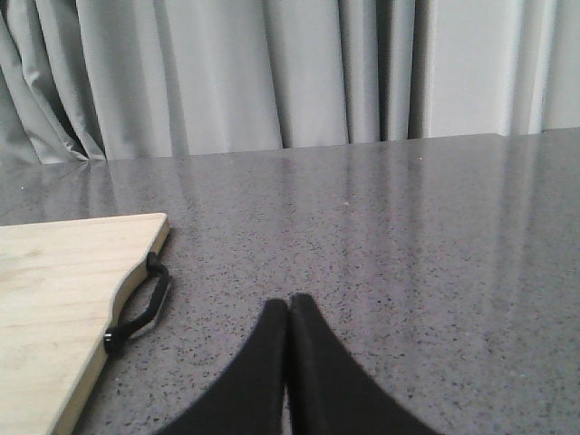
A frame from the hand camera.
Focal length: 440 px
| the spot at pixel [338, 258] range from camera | 0.366 meters. |
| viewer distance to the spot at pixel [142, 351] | 0.272 meters. |
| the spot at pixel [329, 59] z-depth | 0.695 meters. |
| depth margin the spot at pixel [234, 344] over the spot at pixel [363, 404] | 0.203 meters. |
